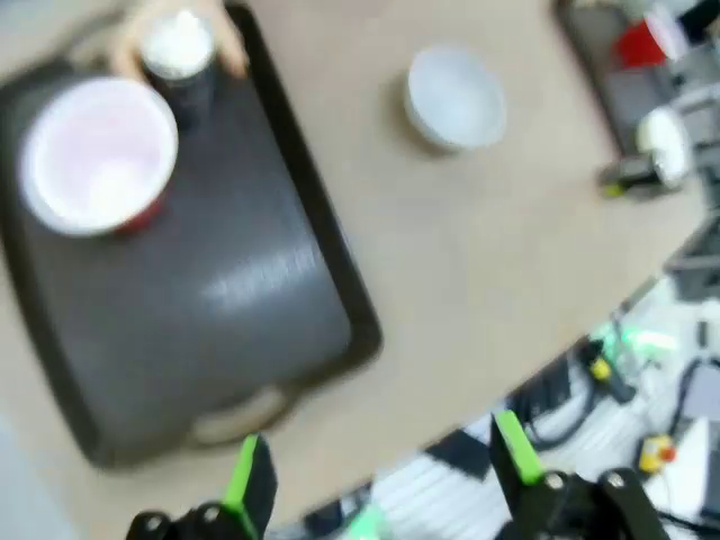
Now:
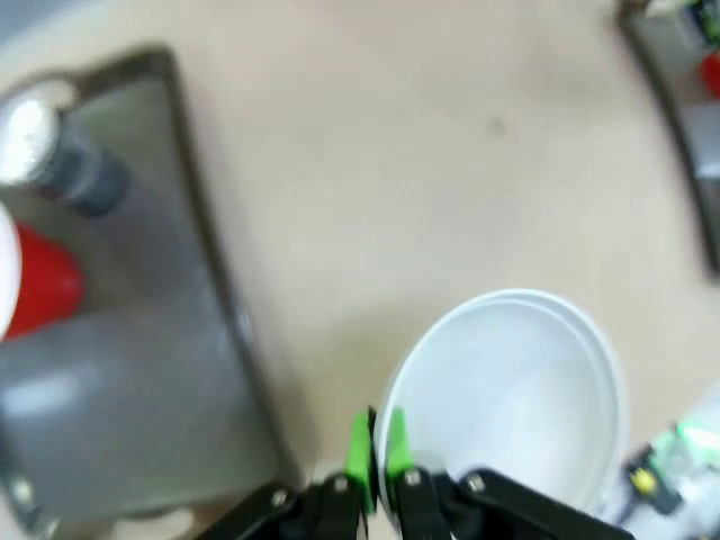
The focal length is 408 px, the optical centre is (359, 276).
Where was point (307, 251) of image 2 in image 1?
[362, 155]
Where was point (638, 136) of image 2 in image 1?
[570, 89]
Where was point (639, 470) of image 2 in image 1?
[595, 361]
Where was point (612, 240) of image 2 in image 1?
[558, 159]
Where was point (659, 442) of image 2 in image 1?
[608, 338]
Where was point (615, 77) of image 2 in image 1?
[552, 46]
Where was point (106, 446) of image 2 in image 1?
[192, 337]
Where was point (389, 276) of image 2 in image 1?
[419, 174]
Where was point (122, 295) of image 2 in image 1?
[211, 191]
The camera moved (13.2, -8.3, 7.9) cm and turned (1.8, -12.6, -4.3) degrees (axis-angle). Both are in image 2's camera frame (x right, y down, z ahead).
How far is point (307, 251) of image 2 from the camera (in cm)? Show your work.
In image 1: (362, 155)
Lens distortion: small
Corrected for the turn = (362, 155) rotated by (-1.8, 12.6, 4.3) degrees = (462, 170)
Disparity in x = 462 - 307 = 155 px
Pixels from centre = 462 - 359 = 103 px
Depth = (focal length * move right - pixels from centre * move ahead) / disparity = (408 * 13.2 - 103 * 7.9) / 155 = (5385.6 - 813.7) / 155 = 4571.9 / 155 = 29.5 cm
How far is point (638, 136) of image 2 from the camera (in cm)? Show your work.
In image 1: (570, 89)
Lens distortion: too large to triangulate
Estimated depth ~ 35.0 cm
